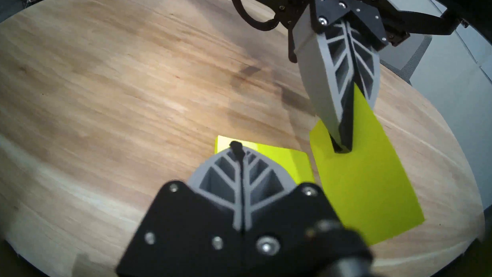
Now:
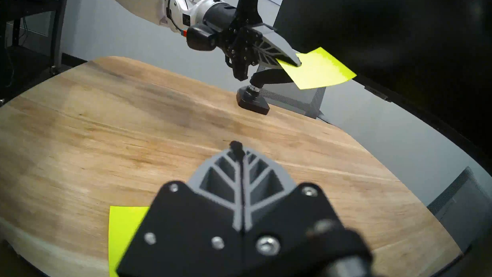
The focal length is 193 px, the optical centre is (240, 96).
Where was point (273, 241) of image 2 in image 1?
on the gripper
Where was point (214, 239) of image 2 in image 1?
on the gripper
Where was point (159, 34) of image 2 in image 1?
out of view
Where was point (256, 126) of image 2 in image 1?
hidden
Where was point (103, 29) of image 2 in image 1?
out of view
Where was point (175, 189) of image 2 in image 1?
on the gripper
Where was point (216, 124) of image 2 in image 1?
hidden
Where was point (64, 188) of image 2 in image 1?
[147, 100]
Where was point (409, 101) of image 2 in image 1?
out of view
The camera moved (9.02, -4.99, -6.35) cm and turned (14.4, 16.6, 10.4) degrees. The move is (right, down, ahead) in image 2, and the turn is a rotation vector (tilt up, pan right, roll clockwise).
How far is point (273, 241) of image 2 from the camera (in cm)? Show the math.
In image 1: it moves with the camera, so can't triangulate
Estimated depth ≈ 5.1 cm
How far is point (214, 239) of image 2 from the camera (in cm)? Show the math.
In image 1: it moves with the camera, so can't triangulate
Estimated depth ≈ 5.3 cm
